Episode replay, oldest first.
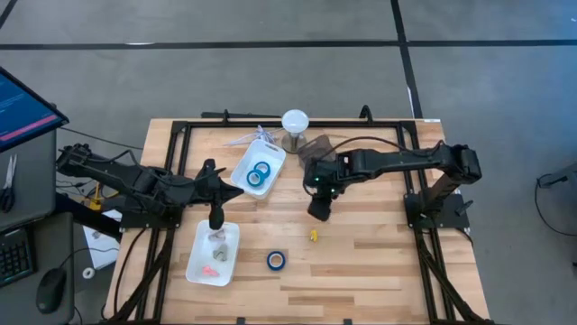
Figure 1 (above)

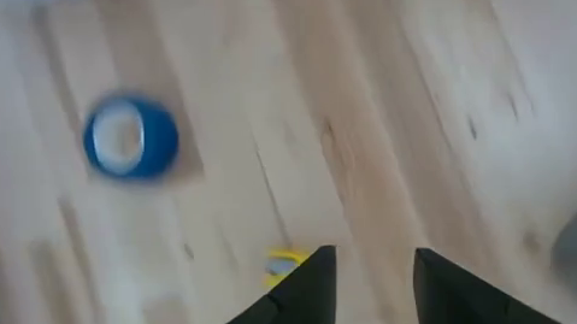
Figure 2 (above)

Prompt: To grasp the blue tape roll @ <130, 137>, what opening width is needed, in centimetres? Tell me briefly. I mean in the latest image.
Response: Somewhere near 7 centimetres.

